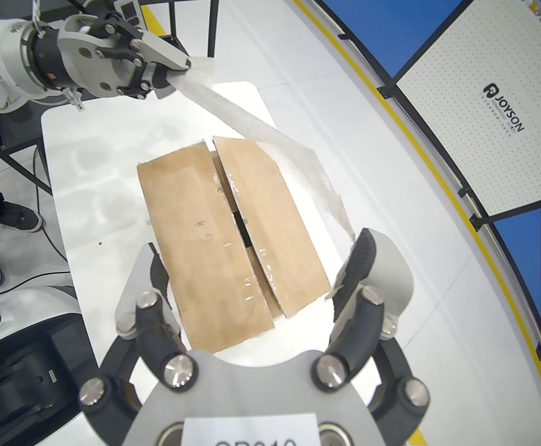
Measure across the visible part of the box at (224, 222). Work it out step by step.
Actual size ≈ 30.4 cm
Edges: (195, 144), (266, 330)
Apparent size = √((266 − 195)² + (330 − 144)²) = 199 px
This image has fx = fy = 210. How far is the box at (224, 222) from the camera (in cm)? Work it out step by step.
Depth = focal length × actual size / apparent size = 210 × 30.4 / 199 = 32.1 cm
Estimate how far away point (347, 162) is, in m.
1.466
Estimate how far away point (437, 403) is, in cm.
110.6
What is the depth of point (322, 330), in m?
0.484
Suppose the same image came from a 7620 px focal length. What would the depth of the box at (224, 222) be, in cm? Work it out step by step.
Depth = focal length × actual size / apparent size = 7620 × 30.4 / 199 = 1164.1 cm
